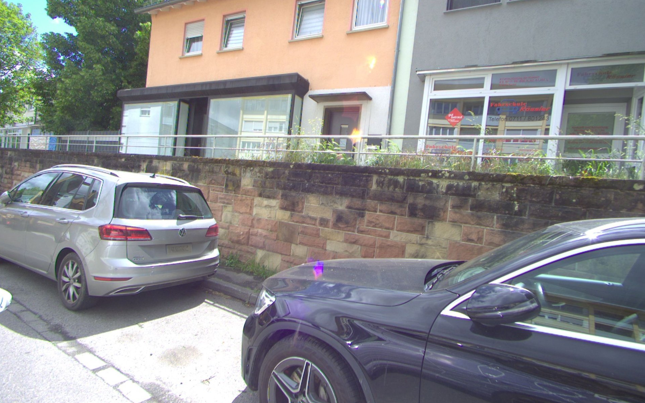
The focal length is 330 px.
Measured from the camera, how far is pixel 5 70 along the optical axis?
1956cm

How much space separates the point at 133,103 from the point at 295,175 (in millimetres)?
11165

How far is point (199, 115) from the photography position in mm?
12522

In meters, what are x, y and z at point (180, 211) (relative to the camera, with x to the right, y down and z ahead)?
(-1.75, 0.12, 4.09)

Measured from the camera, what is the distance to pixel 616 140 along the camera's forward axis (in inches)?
135

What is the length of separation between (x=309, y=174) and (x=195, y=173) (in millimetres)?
2724

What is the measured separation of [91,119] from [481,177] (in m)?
16.4

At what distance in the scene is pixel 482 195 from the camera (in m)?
3.90

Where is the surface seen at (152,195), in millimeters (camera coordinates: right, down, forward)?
(-1971, -64, 3870)

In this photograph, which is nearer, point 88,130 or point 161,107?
point 161,107

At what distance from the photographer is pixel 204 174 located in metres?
6.40

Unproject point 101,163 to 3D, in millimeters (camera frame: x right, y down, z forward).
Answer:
(-5554, -911, 8419)

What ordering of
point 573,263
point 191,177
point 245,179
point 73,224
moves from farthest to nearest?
point 191,177 > point 245,179 > point 73,224 > point 573,263

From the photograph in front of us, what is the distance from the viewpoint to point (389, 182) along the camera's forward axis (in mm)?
4462

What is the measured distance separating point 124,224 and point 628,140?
5.32 metres

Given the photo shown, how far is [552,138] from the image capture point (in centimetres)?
369

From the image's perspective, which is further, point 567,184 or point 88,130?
point 88,130

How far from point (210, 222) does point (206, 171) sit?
209 cm

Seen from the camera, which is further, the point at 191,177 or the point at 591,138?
the point at 191,177

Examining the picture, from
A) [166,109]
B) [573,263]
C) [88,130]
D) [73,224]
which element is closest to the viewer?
[573,263]

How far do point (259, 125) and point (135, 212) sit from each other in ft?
24.7

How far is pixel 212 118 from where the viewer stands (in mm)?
11223

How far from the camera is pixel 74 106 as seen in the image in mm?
13961
